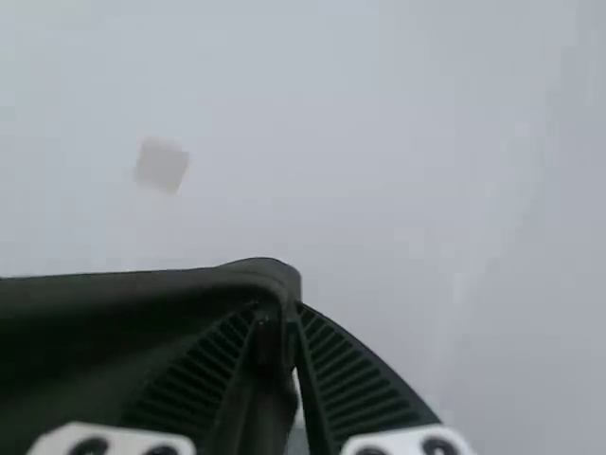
Operator: Estimate, in the real 3D scene, the distance from the spot at pixel (36, 214) to the spot at pixel (470, 188). (Unit: centimeters) Return JSON.
Robot: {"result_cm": 54.9}
Operator: 100 cm — is the spot at pixel (489, 52) closer than that to the camera? Return JSON.
Robot: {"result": true}
Operator: Distance of the spot at pixel (36, 214) from the lens, in centimeters? Return JSON.
Robot: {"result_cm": 52.3}
Operator: Work out how far the spot at pixel (450, 316) is from the camera's viewpoint. (Unit: centimeters) Return JSON.
Robot: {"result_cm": 60.1}
